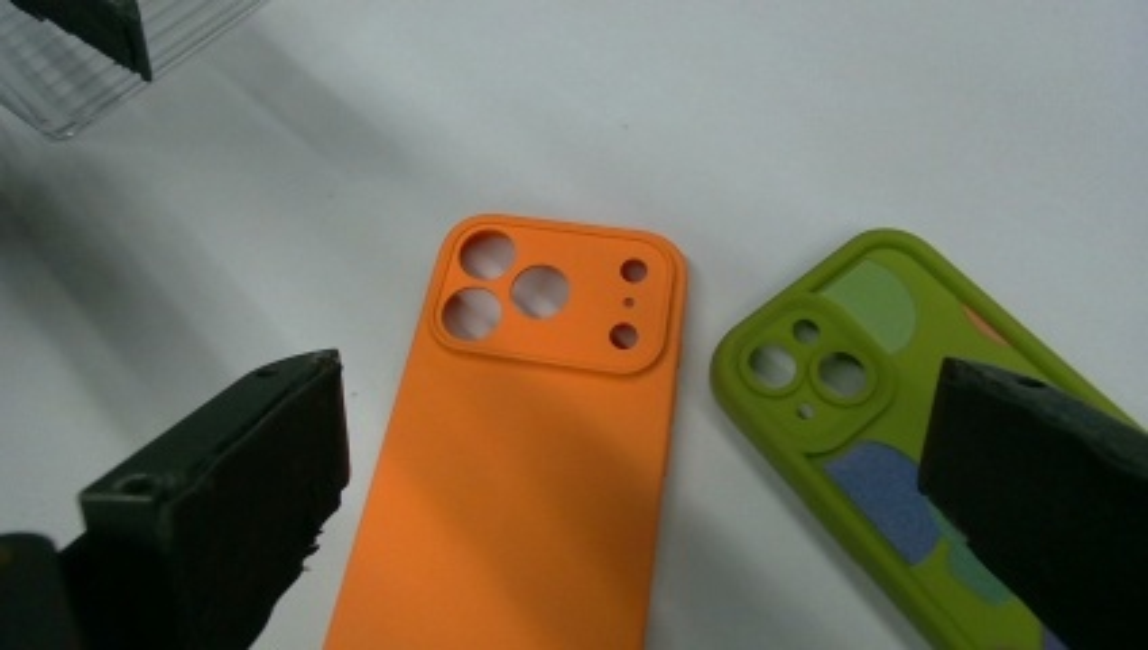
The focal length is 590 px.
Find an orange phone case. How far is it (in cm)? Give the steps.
Position in the image: (504, 553)
Opposite edges: (391, 428), (665, 464)
Size in pixels = √((665 − 391)² + (464 − 428)²) = 276 px
True size ≈ 7.4 cm
Distance from the camera = focal length × true size / size in pixels = 590 × 7.4 / 276 = 15.8 cm
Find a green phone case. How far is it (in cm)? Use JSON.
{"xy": [827, 364], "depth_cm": 15.8}
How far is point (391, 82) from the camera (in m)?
0.222
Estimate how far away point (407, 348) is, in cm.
18.0
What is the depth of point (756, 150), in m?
0.197
